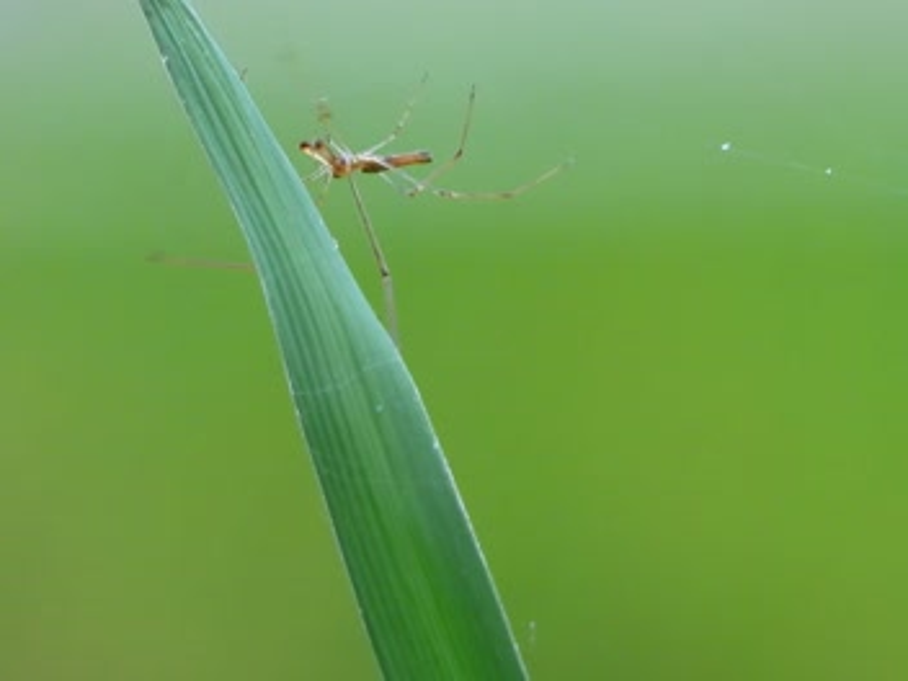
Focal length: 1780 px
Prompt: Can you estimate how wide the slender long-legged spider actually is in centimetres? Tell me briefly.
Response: Around 1.4 cm across.

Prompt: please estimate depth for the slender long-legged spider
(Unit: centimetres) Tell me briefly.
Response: It's about 10.2 cm away.

